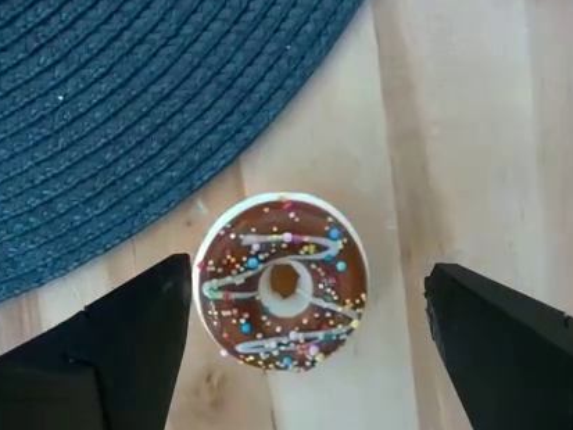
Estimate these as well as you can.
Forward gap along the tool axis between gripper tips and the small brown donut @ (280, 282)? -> Roughly 0.4 in.
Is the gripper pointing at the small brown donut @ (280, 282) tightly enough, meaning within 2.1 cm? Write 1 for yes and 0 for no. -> 1
